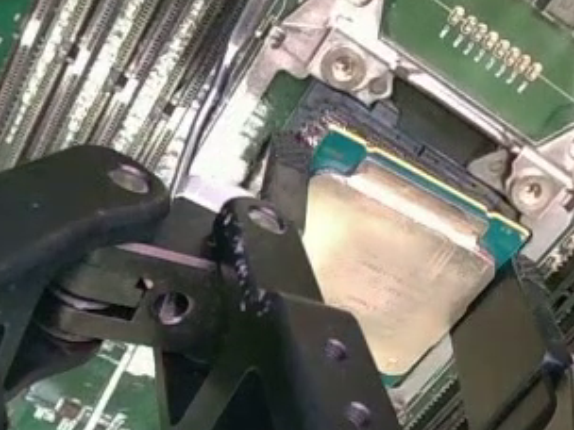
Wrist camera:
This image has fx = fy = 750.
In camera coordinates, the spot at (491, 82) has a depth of 0.149 metres.
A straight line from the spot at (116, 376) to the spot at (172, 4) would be 0.093 metres long.
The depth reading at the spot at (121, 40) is 0.150 metres.
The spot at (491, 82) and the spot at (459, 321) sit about 0.049 metres from each other.
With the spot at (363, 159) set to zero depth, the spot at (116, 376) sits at 0.051 metres.
